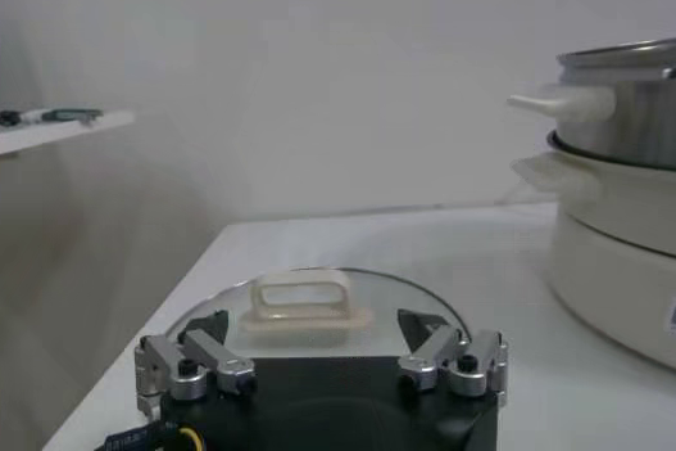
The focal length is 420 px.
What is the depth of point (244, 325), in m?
0.38
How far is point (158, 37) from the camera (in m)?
0.65
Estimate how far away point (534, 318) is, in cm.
37.7
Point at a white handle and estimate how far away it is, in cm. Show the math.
Location: (572, 103)
Edges: (508, 99), (614, 106)
Size in the image = sqrt((614 - 508)**2 + (106 - 99)**2) = 106 px
Actual size ~ 7.8 cm
Distance from the camera = focal length * actual size / size in the image = 420 * 7.8 / 106 = 30.9 cm
